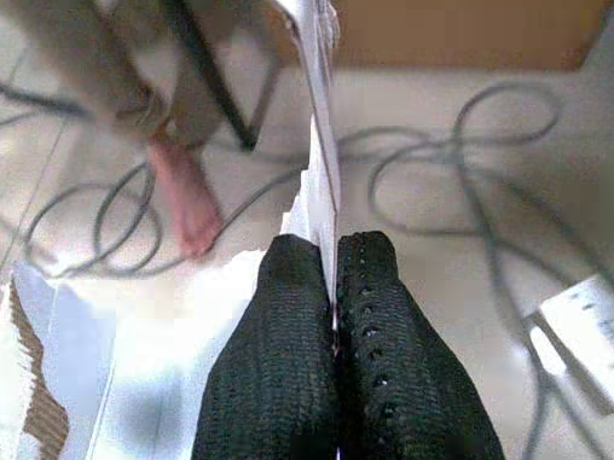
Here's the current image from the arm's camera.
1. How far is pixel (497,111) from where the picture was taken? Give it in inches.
28.5 inches
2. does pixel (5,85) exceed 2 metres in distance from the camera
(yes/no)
no
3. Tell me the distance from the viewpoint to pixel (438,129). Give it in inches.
28.9 inches
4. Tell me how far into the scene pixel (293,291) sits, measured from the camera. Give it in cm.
7.1 centimetres
